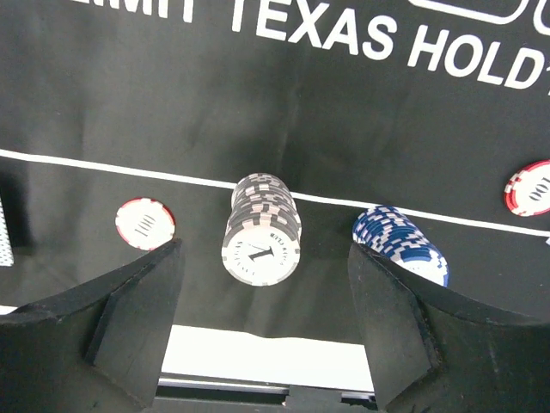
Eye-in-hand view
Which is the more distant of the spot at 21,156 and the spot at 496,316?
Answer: My answer is the spot at 21,156.
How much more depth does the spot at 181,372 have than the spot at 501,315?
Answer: Estimated 23.4 centimeters.
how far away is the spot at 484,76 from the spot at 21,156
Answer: That's roughly 29.3 centimeters.
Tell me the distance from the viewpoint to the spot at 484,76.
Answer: Somewhere near 20.3 centimeters.
